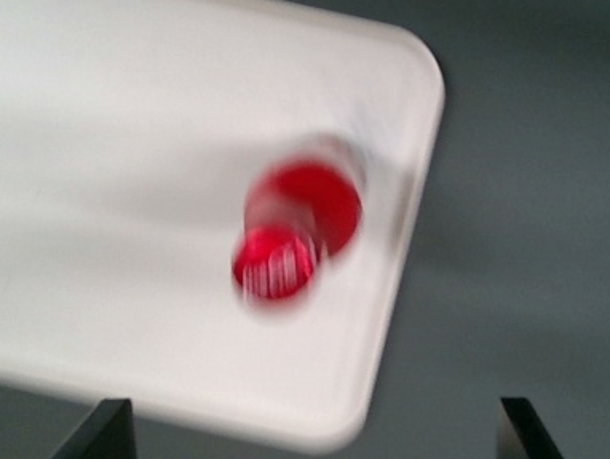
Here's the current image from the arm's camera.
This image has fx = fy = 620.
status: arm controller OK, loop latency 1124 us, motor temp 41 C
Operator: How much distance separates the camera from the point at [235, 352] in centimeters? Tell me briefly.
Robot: Estimated at 40.9 centimeters.
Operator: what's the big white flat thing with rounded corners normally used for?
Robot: It looks like a tray, which is normally used for holding or carrying items.
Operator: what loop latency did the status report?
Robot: The reported loop latency is 1124 us.
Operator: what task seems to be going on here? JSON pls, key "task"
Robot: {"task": "gripper positioned over an item, possibly about to pick it up"}
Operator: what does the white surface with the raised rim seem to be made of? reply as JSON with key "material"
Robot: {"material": "plastic"}
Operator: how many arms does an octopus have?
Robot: An octopus has eight arms.
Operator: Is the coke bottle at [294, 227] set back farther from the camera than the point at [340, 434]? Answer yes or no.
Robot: no
